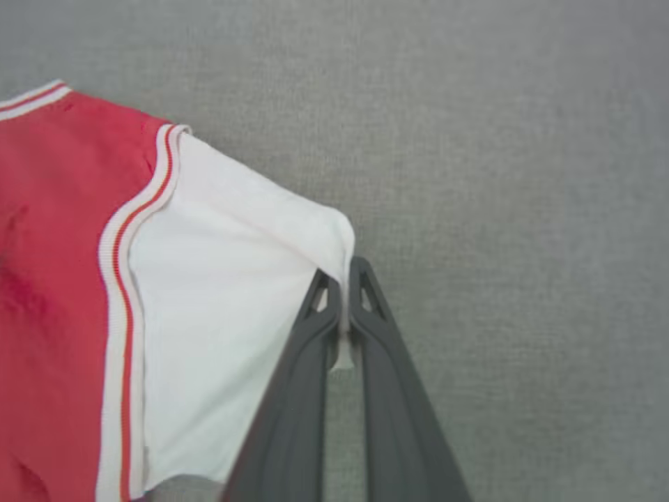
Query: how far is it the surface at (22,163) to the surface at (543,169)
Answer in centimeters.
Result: Just about 28.1 cm.
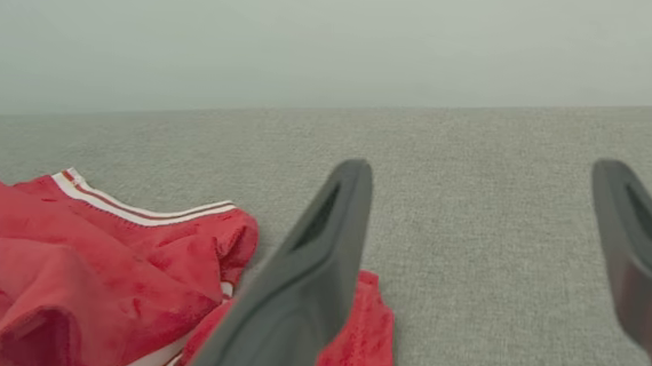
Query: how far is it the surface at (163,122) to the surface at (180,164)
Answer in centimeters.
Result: Just about 10.9 cm.
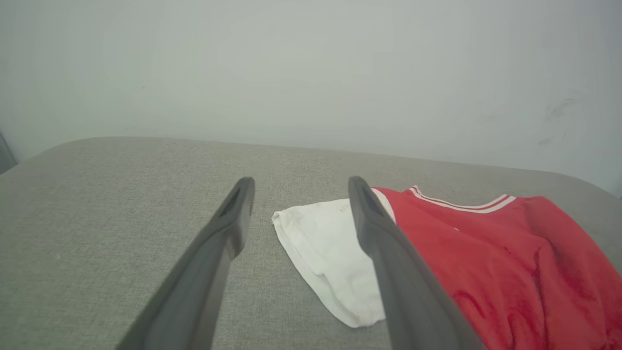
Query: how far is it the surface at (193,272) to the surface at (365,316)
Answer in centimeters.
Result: Just about 16.6 cm.
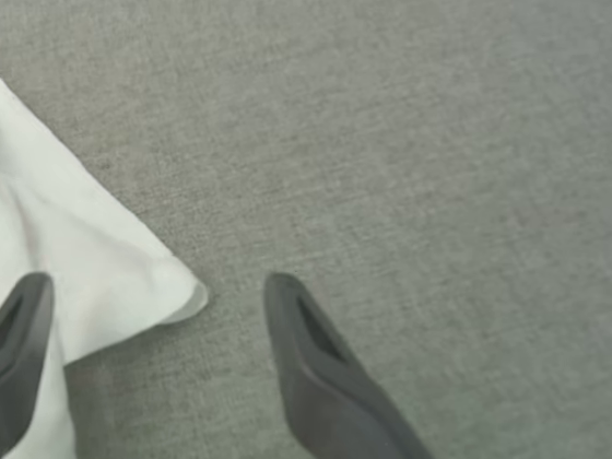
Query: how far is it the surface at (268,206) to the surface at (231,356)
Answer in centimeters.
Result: Just about 4.4 cm.
